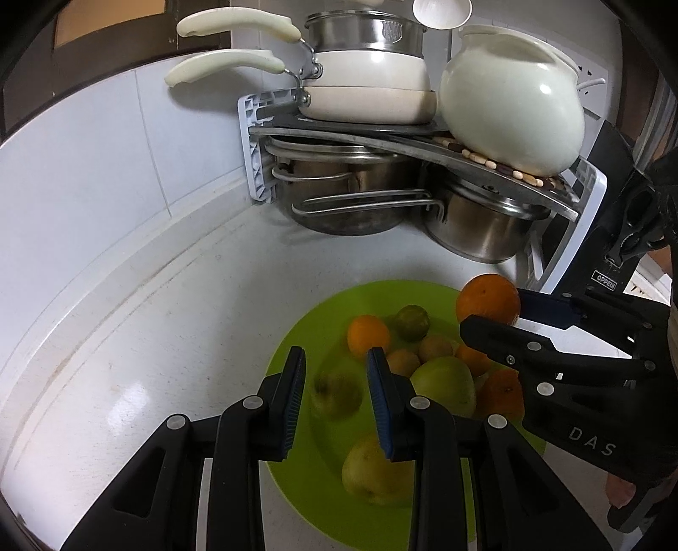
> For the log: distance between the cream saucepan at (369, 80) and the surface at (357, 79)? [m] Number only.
0.012
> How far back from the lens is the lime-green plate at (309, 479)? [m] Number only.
0.124
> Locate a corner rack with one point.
(424, 148)
